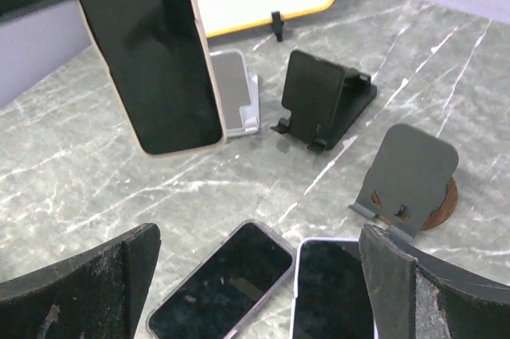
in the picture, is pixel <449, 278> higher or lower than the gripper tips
Lower.

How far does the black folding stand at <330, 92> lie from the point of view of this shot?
Around 36 cm.

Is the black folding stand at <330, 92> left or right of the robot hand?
Right.

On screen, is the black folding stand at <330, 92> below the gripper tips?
No.

